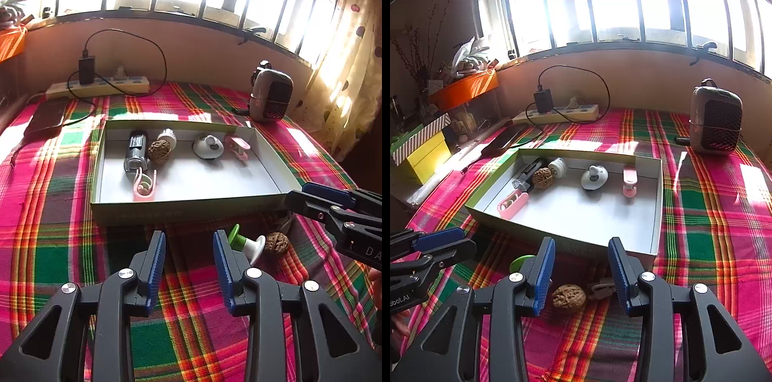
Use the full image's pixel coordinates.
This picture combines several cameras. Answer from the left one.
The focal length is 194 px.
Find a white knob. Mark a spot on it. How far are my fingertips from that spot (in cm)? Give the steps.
Where the fingertips would meet: pixel (188, 237), depth ≈ 13.1 cm
White knob: pixel (208, 146), depth ≈ 27.0 cm
Forward = object depth - fingertip depth = 27.0 - 13.1 = 13.9 cm
Right of the fingertips ≈ 2.8 cm
Down from the fingertips ≈ -9.2 cm
Straight-line distance = √(forward² + right² + down²) = √(13.9² + 2.8² + (-9.2)²) = 16.9 cm
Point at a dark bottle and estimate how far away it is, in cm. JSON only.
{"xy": [135, 151], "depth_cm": 22.2}
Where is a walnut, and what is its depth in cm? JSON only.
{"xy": [159, 151], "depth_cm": 22.9}
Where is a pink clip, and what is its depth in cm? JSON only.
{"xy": [238, 146], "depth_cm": 28.5}
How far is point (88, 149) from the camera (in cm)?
24.5
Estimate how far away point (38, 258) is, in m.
0.132
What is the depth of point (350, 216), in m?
0.098
